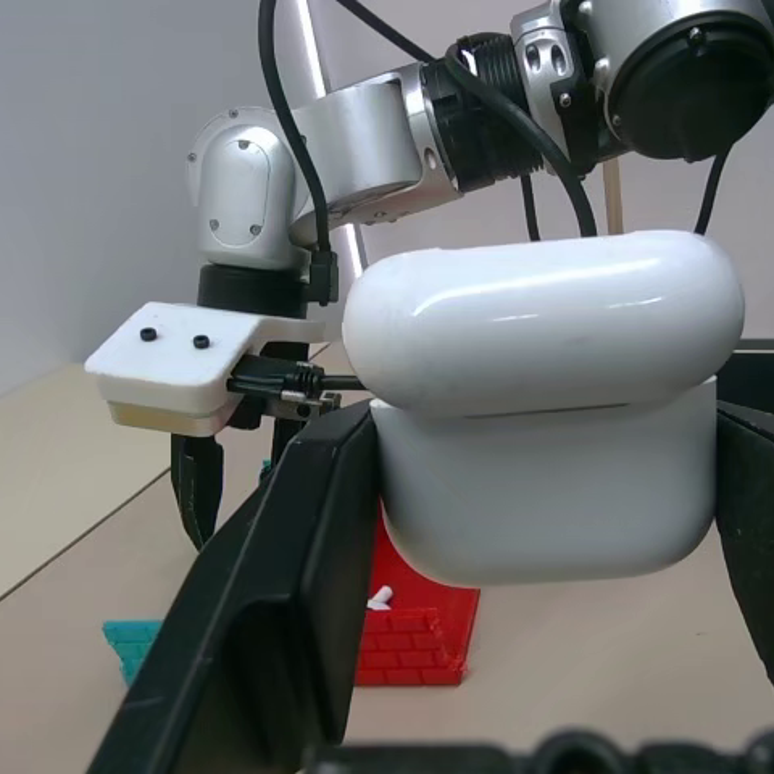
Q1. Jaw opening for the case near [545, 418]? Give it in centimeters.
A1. about 4.8 centimeters

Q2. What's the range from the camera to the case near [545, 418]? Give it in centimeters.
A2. about 8.8 centimeters

